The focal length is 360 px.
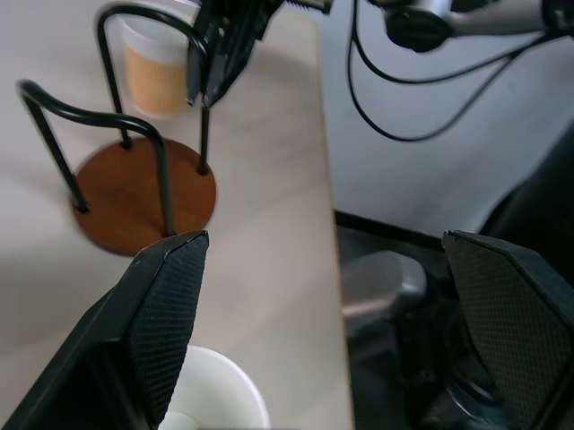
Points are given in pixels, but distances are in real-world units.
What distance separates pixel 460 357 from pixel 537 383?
36.0 cm

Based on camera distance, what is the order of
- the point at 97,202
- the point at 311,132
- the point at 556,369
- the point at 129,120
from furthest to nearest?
the point at 311,132, the point at 97,202, the point at 129,120, the point at 556,369

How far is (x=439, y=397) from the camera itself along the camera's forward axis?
1.262ft

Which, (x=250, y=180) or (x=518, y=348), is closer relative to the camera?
(x=518, y=348)

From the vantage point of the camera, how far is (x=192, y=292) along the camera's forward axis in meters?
0.090

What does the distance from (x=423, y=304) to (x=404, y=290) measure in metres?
0.028

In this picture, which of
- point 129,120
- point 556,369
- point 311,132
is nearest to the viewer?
point 556,369

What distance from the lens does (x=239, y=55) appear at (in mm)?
221

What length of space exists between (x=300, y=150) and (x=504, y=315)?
343 mm

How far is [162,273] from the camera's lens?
0.233 feet

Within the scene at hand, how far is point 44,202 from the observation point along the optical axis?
260 millimetres

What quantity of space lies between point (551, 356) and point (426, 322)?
0.386 metres

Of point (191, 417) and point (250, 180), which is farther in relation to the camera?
point (250, 180)

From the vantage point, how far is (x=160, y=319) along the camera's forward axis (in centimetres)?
6.8

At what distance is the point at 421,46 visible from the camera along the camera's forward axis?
0.319 meters

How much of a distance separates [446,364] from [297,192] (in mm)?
250

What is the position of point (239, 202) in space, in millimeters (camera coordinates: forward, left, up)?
(322, 43, 12)

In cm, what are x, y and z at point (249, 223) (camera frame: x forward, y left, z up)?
(31.2, 3.3, -0.6)

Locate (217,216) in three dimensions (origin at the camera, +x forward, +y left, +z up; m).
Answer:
(0.302, 0.060, 0.000)

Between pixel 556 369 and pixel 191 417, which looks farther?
pixel 191 417

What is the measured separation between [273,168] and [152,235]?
149mm

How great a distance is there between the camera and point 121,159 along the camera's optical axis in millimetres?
291

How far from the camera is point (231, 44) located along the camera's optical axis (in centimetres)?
21.7
